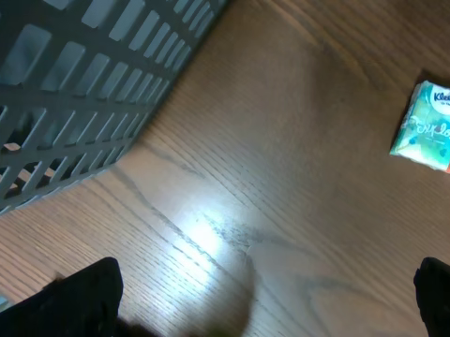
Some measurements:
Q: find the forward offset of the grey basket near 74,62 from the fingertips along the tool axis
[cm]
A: 8.9 centimetres
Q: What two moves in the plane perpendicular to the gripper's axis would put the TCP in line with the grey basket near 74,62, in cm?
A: Left by 9.5 centimetres, up by 5.4 centimetres
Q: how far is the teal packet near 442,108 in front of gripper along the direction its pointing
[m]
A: 0.208 metres
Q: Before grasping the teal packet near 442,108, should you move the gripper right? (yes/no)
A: Yes
